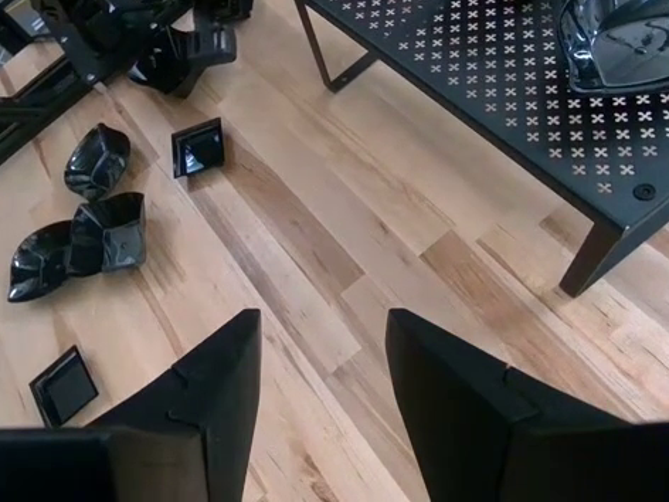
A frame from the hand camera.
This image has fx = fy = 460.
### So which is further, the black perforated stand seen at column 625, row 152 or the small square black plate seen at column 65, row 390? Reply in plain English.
Of the pair the black perforated stand seen at column 625, row 152 and the small square black plate seen at column 65, row 390, the one farther out is the small square black plate.

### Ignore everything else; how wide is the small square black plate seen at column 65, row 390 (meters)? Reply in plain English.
To grasp the small square black plate seen at column 65, row 390, the gripper must open about 0.059 m.

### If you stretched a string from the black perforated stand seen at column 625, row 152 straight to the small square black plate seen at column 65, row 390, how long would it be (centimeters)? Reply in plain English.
The vector from the black perforated stand seen at column 625, row 152 to the small square black plate seen at column 65, row 390 has a length of 49.3 cm.

